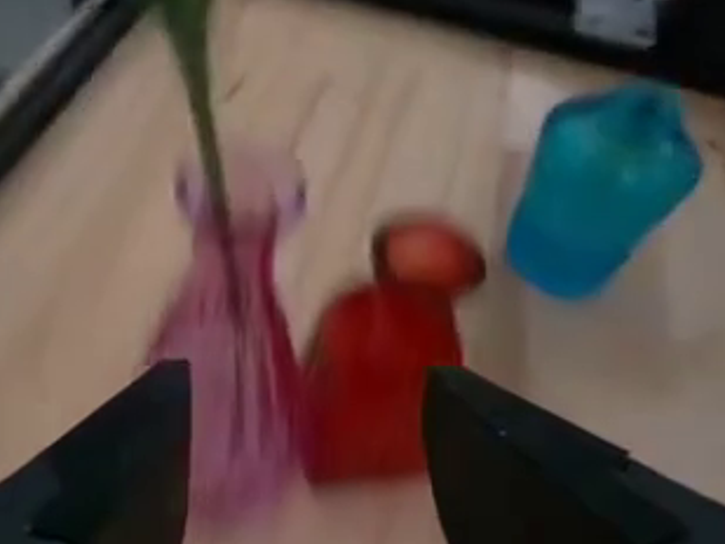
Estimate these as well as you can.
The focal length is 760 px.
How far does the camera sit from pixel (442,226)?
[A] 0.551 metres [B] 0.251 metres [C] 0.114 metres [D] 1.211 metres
B
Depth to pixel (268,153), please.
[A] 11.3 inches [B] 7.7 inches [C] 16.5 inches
C
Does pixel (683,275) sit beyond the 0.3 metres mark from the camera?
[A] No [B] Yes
B
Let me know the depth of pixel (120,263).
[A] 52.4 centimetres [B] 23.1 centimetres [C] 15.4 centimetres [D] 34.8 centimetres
D
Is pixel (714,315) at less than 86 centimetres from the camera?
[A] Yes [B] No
A
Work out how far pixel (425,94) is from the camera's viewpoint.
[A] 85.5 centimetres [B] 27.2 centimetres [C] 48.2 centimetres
C
